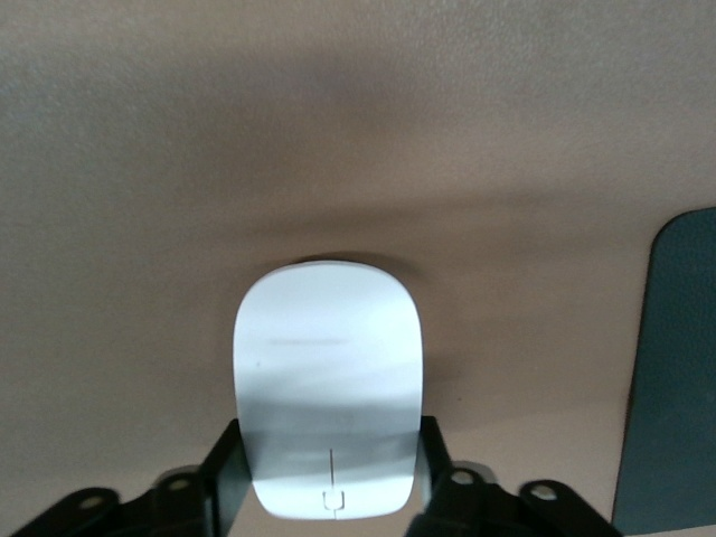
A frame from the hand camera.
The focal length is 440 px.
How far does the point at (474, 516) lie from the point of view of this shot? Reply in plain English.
The distance between the lens and the point at (474, 516) is 9.6 centimetres.
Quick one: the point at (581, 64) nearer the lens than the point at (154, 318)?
yes
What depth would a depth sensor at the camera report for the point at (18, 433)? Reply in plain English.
Measured from the camera, the point at (18, 433) is 16.0 centimetres away.
